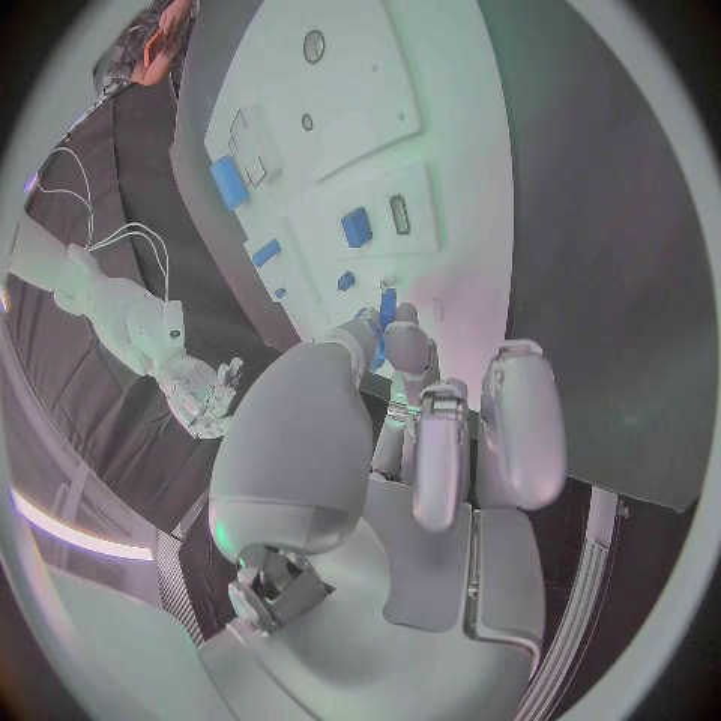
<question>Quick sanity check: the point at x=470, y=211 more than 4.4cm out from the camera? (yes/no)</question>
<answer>yes</answer>
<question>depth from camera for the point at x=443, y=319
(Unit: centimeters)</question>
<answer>About 17.9cm from the camera.</answer>
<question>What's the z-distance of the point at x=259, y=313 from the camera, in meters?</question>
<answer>Somewhere near 0.574m.</answer>
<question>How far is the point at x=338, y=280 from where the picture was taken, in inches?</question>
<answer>About 8.5in.</answer>
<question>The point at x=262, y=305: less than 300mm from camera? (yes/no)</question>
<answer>no</answer>
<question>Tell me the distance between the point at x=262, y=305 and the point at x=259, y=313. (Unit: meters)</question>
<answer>It's about 0.080m.</answer>
